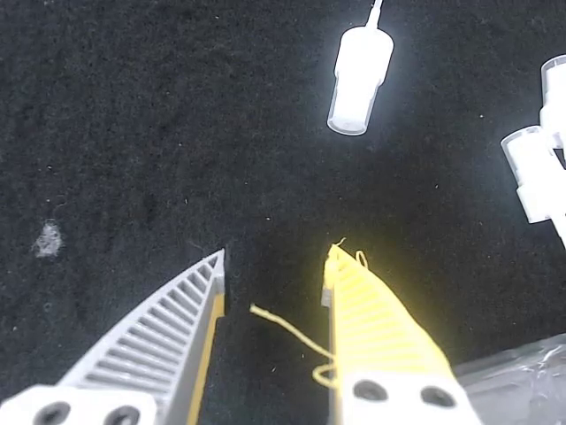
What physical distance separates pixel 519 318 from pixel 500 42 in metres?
0.139

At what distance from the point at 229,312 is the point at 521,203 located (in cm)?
14.5

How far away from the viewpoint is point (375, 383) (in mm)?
77

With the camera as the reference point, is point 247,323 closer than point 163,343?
No

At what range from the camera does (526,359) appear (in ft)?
0.562

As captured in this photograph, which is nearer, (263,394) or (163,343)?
(163,343)

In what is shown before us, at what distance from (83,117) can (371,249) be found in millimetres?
134

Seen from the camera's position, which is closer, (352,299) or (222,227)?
(352,299)

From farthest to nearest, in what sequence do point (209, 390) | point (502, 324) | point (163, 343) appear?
point (502, 324) > point (209, 390) > point (163, 343)

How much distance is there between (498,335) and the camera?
0.574ft

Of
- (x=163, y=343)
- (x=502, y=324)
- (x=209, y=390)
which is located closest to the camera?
(x=163, y=343)

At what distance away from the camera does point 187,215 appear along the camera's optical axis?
0.166 meters

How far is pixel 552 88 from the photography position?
19.8 cm

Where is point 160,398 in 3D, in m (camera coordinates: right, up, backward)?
(-0.021, -0.036, -0.076)

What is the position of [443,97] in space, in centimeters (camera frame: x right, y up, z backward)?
(8.4, 5.3, -19.8)

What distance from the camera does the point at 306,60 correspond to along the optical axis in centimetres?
19.1

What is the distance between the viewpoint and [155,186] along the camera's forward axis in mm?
167

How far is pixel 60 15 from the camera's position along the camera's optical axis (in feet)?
0.579

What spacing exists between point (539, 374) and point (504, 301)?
0.032 metres

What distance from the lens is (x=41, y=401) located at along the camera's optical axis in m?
0.070

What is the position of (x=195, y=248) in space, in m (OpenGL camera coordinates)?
(-0.031, -0.017, -0.164)

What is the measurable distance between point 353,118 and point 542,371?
13.4 centimetres

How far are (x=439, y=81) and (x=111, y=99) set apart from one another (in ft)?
0.507
